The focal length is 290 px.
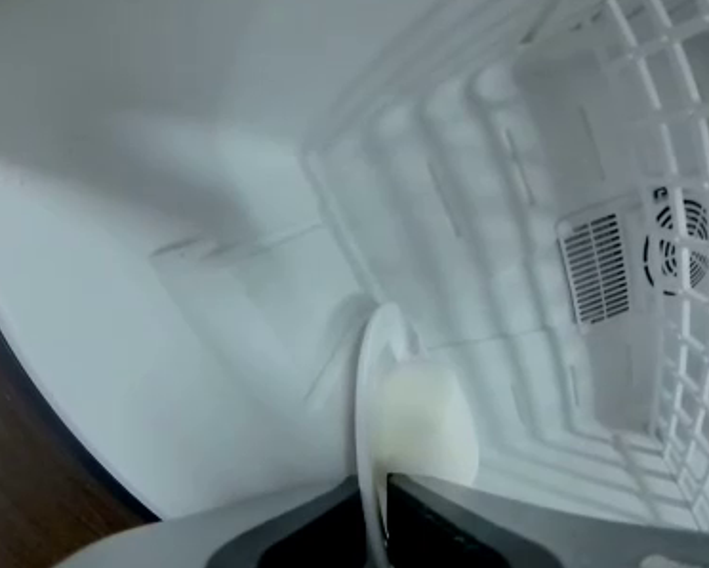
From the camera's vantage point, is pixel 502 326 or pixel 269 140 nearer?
pixel 269 140

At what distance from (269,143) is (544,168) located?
0.597 ft

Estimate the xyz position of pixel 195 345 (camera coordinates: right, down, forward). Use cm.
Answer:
(-4.6, 1.6, 7.7)

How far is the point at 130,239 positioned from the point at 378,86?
0.15 m

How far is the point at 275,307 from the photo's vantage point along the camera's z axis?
113 millimetres

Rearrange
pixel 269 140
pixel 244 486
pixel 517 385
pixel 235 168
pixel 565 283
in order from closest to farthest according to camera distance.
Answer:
pixel 244 486 < pixel 235 168 < pixel 269 140 < pixel 565 283 < pixel 517 385

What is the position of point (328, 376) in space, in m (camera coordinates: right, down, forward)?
(-0.012, 0.042, 0.128)

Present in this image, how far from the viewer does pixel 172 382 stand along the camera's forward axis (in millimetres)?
66

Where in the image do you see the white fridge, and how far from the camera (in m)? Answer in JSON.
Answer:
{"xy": [159, 197], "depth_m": 0.083}

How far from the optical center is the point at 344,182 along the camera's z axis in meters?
0.21

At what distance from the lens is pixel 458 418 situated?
0.443 feet

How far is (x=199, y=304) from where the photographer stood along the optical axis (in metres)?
0.08

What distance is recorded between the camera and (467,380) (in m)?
0.24

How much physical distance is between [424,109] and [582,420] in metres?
0.33

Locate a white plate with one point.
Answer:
(374, 403)

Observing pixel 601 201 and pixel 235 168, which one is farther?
pixel 601 201

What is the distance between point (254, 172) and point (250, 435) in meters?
0.12

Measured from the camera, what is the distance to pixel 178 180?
9.1cm

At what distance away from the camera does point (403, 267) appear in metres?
0.23
